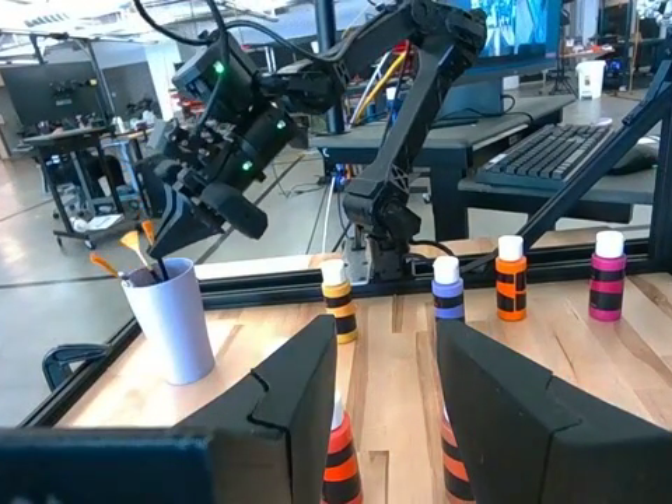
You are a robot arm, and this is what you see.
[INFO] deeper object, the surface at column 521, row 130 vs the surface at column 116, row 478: the surface at column 521, row 130
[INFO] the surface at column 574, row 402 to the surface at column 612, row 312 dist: 0.515 meters
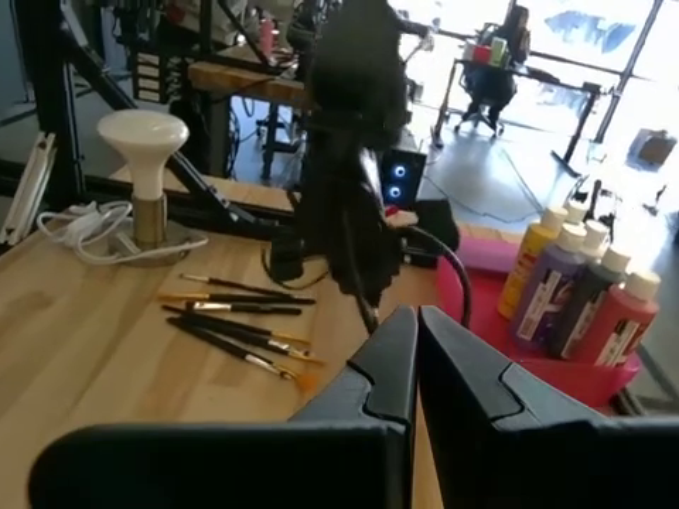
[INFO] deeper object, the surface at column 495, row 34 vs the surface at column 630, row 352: the surface at column 495, row 34
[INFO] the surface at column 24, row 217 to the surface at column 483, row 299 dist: 0.605 meters
